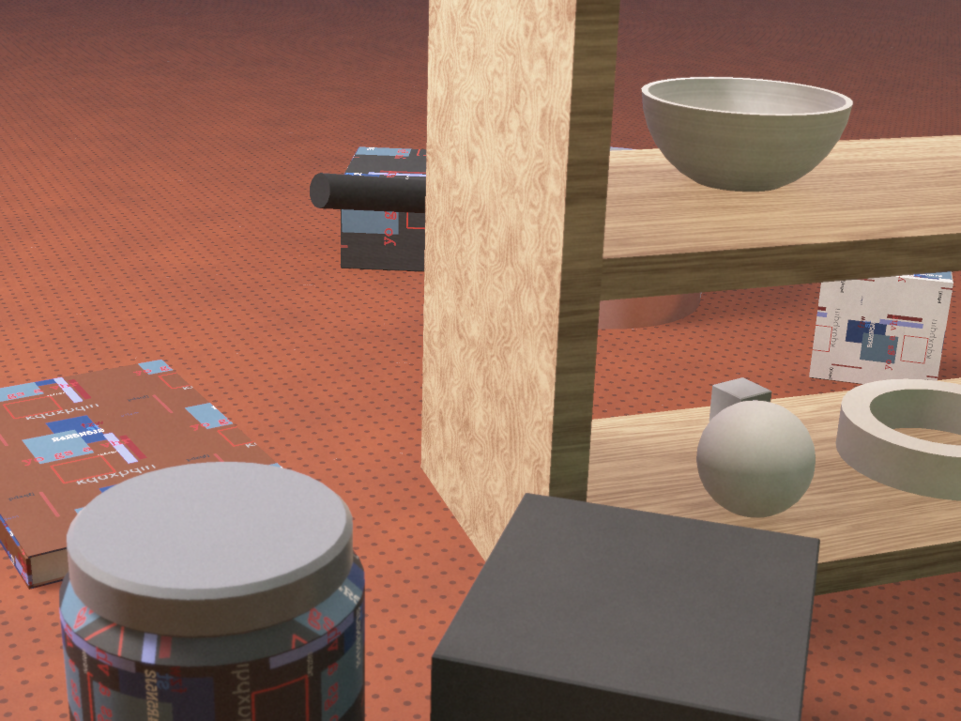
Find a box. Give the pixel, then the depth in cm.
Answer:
(881, 328), 86.1 cm

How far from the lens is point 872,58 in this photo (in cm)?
223.1

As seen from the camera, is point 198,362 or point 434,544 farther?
point 198,362

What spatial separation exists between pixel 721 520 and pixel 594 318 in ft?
0.557

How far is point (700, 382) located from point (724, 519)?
0.223 meters

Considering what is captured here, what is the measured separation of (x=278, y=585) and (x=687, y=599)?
0.170m

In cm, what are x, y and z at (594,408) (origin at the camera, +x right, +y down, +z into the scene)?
(7.0, 2.9, 82.6)

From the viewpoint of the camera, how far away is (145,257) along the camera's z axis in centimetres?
108.4

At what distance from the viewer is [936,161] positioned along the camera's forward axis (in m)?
0.712

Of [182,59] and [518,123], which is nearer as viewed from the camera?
[518,123]

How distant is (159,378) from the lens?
31.68 inches

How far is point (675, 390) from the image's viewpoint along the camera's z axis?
0.859 meters

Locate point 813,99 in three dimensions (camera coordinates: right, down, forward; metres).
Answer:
(0.164, -0.128, 0.668)

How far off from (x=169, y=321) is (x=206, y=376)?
11.0 centimetres

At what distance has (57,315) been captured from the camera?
95.0cm

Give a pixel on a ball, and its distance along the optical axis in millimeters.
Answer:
(755, 459), 630 millimeters

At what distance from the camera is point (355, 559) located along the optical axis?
40.5 centimetres

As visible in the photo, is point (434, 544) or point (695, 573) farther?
point (434, 544)

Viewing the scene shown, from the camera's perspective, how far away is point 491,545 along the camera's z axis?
0.638 m
